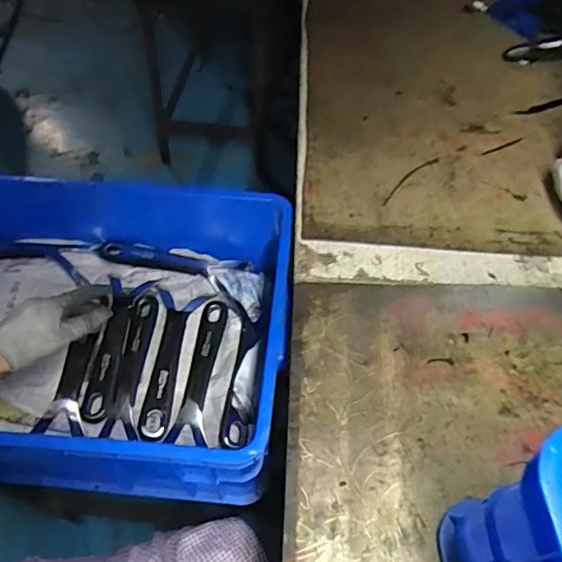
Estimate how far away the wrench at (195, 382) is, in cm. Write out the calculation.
Edge pixels: (218, 300), (195, 445)
Actual size parallel to the image plane ≈ 18.6 cm
Apparent size = sqrt((218 - 195)^2 + (445 - 300)^2) = 147 px
Focal length ≈ 510 px
Distance = focal length * actual size / apparent size = 510 * 18.6 / 147 = 64.5 cm
